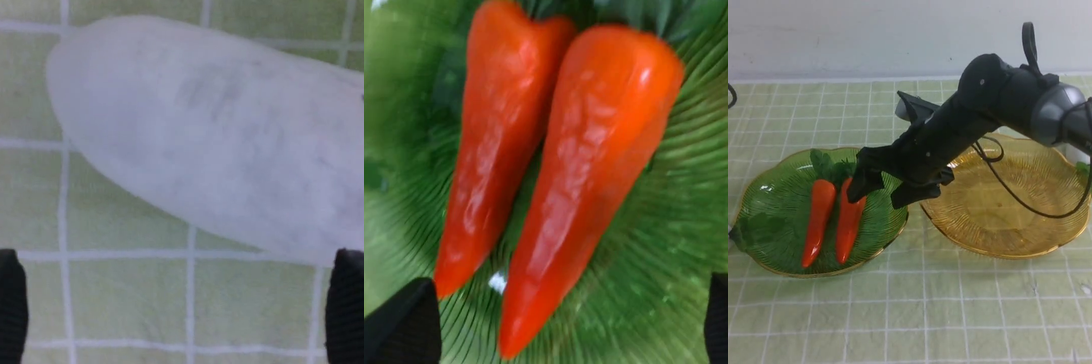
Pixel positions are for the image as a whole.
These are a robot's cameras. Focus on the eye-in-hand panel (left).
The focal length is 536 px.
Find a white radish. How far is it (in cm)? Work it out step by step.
Pixel: (260, 138)
Opposite edges: (233, 239), (287, 53)
Span in the image = √((287 - 233)² + (239 - 53)²) = 194 px
Actual span ≈ 5.4 cm
Distance = focal length · actual span / span in the image = 536 · 5.4 / 194 = 14.9 cm
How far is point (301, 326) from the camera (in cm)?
21.1
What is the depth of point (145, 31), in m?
0.15
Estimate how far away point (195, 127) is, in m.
0.14
